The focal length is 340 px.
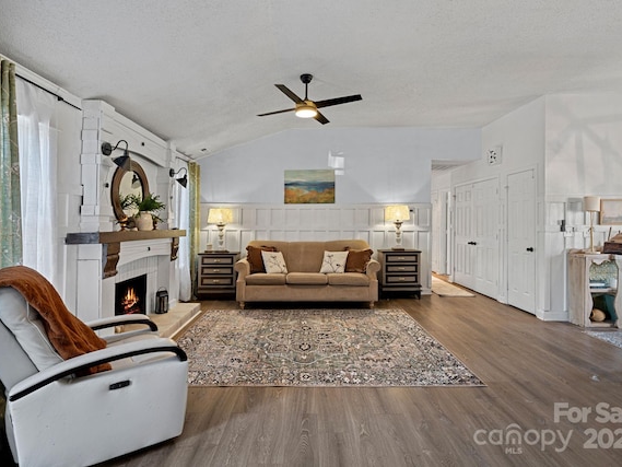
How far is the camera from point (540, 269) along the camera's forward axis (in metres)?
4.54

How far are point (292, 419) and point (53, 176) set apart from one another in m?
2.55

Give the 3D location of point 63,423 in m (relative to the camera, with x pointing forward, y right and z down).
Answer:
(1.59, -1.13, 0.87)

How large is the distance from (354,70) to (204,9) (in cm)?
180

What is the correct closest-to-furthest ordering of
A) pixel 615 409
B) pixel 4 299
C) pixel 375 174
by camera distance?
pixel 4 299 < pixel 615 409 < pixel 375 174

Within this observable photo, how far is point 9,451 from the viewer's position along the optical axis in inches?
72.6

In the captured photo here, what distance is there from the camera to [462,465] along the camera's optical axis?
1.71 meters

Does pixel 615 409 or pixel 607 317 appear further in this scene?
pixel 607 317

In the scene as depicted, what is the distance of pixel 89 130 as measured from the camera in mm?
3093

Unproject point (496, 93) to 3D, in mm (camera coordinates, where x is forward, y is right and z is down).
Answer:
(4435, 2450, -1841)

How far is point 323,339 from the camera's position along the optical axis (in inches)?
143

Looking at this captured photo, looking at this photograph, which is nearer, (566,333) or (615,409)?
(615,409)

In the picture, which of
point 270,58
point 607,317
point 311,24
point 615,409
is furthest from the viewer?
point 607,317

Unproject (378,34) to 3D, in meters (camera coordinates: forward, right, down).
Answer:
(2.98, 0.60, -1.75)

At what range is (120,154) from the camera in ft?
12.1

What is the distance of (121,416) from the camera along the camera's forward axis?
67.5 inches

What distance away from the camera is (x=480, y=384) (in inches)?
101

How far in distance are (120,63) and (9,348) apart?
2.20 metres

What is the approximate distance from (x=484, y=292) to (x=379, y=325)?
9.30ft

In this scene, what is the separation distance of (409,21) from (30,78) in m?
2.88

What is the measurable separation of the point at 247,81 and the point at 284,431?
3.35 meters

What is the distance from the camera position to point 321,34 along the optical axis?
2965 mm

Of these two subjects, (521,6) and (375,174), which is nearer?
(521,6)
